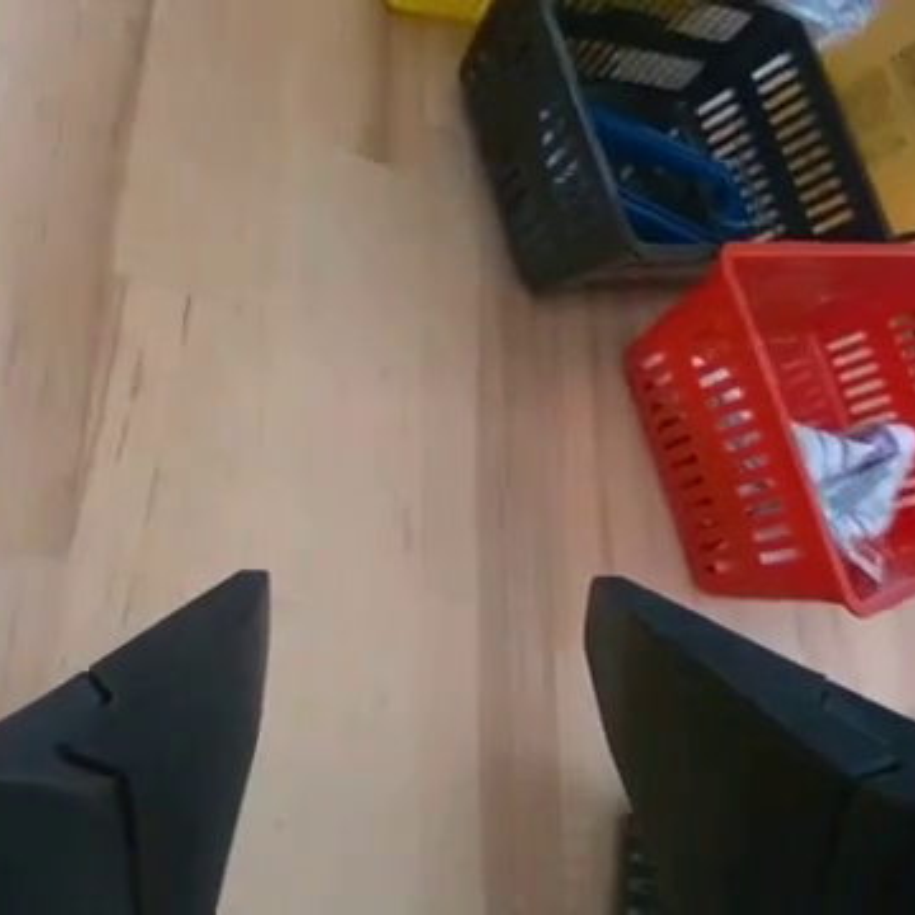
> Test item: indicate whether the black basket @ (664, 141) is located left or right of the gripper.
Right.
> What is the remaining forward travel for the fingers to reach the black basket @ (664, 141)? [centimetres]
23.4 centimetres.
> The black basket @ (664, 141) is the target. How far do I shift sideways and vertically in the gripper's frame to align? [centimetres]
Right 10.0 centimetres; up 6.1 centimetres.
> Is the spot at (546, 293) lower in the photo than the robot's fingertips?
No.
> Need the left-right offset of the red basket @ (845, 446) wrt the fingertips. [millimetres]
Right 158 millimetres.
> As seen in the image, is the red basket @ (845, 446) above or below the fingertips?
Above.
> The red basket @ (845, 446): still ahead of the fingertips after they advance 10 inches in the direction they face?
No.
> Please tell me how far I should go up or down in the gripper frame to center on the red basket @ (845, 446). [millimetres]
Down 40 millimetres.
